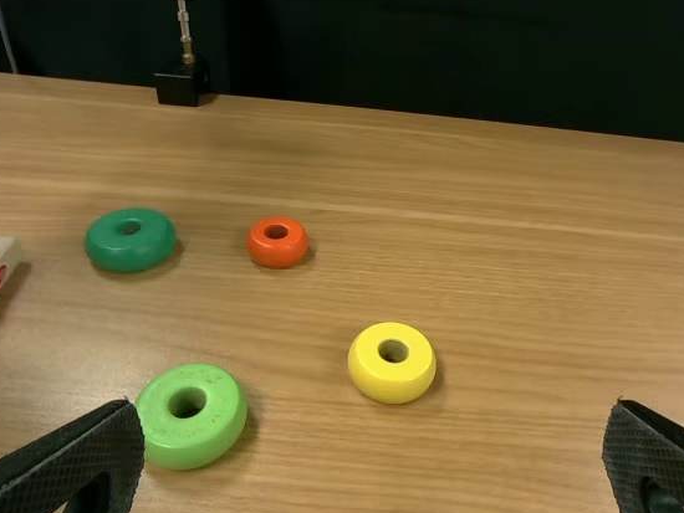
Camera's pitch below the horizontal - 39°
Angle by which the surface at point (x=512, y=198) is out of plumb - 90°
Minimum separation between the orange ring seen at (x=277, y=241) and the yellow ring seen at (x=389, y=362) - 87 millimetres
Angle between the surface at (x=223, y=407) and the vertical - 89°
